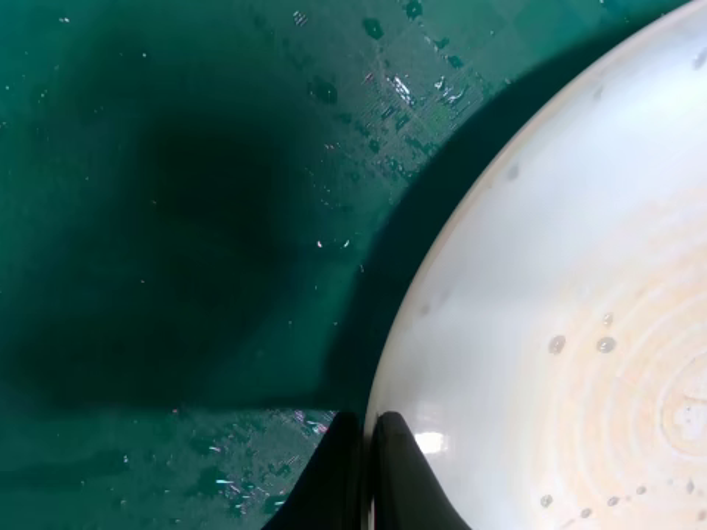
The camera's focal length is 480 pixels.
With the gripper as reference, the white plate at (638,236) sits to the right.
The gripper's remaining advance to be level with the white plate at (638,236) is 3 cm.
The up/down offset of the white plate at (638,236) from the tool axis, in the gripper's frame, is 3 cm up.
